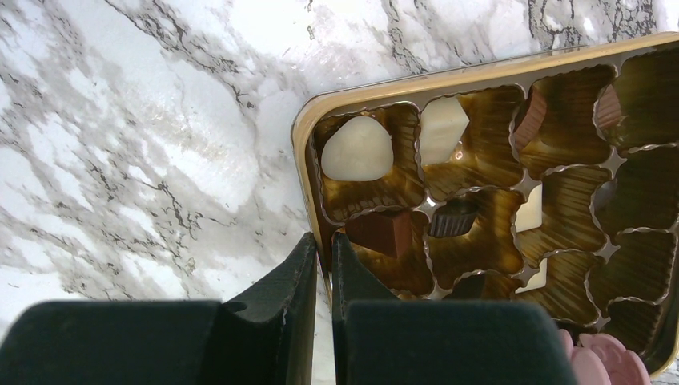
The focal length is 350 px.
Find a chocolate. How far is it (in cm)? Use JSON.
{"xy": [378, 230], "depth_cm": 16.8}
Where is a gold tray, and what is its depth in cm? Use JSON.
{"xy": [607, 139], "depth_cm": 16.6}
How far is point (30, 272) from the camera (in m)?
0.195
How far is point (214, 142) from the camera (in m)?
0.185
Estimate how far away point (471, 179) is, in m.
0.179
